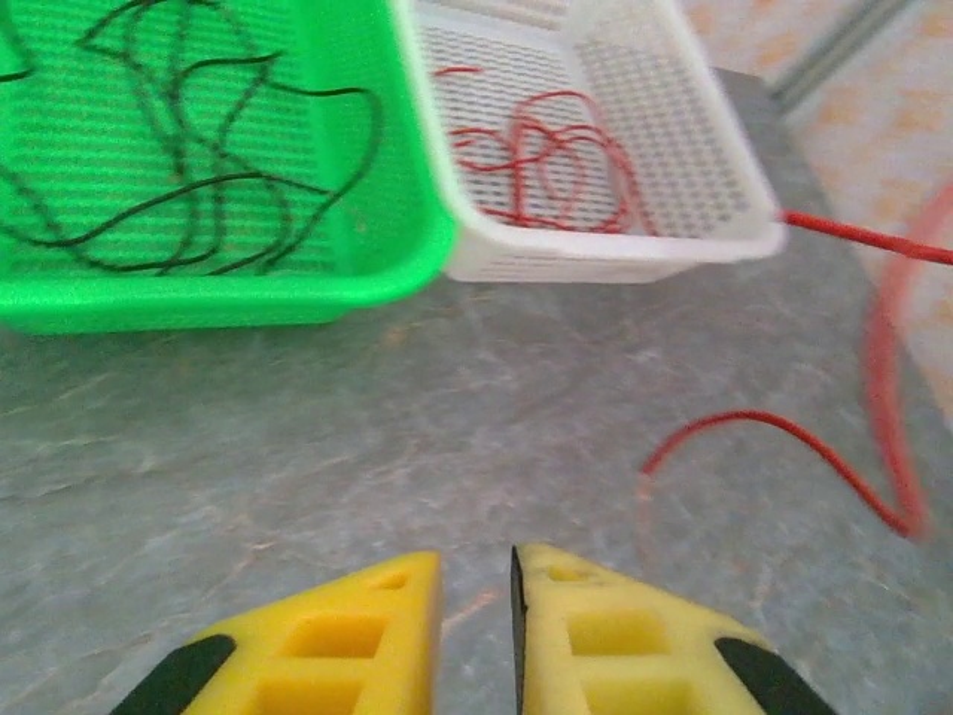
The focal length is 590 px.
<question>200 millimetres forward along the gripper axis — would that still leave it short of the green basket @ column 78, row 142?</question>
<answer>yes</answer>
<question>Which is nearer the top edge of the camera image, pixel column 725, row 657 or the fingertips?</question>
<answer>the fingertips</answer>
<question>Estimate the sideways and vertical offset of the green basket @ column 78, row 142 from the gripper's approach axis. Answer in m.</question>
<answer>left 0.237 metres; up 0.038 metres</answer>
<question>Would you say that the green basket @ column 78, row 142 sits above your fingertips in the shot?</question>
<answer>yes</answer>
